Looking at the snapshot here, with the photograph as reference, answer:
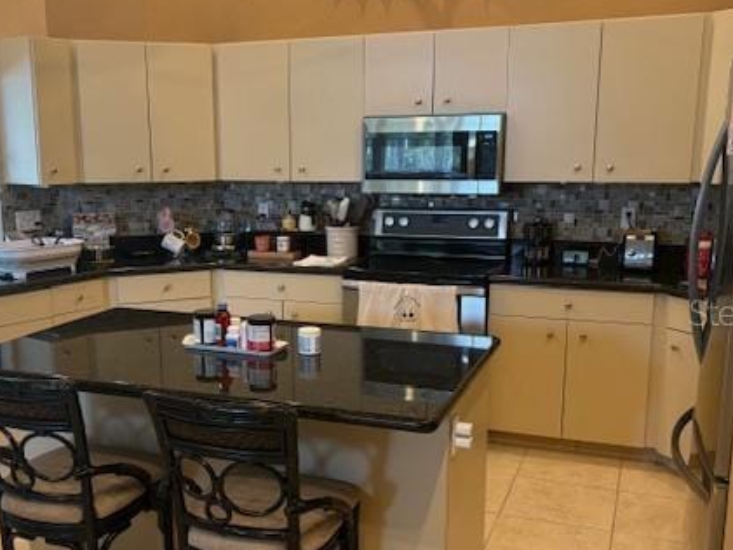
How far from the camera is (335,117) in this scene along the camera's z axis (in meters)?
4.71

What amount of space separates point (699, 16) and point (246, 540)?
327 cm

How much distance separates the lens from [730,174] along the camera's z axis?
90.7 inches

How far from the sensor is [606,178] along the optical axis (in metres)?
4.28

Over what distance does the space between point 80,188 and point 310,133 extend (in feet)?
4.94

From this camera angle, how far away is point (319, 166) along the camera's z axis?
15.7ft

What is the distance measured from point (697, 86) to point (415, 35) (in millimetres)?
1423

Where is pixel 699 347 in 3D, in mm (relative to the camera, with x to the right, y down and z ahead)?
(1024, 226, 2622)

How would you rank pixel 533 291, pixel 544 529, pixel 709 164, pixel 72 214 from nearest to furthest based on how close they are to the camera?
1. pixel 709 164
2. pixel 544 529
3. pixel 533 291
4. pixel 72 214

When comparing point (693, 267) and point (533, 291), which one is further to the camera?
point (533, 291)

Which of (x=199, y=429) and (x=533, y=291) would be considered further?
(x=533, y=291)

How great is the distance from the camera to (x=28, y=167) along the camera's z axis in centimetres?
455

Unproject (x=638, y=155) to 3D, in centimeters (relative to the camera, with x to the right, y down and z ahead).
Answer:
(134, -59, 422)

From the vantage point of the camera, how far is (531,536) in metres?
3.38

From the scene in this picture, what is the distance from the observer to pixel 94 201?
16.6 feet

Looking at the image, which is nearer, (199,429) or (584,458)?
(199,429)

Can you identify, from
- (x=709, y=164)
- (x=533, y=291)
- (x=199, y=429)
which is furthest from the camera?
(x=533, y=291)

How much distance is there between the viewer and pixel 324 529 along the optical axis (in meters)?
2.22

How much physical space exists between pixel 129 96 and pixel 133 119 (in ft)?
0.42

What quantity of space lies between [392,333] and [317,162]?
2045mm

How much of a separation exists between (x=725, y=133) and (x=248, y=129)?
3.06 m

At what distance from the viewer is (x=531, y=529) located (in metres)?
3.44

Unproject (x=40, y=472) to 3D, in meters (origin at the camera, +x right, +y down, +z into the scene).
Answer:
(-1.01, 0.62, 2.45)
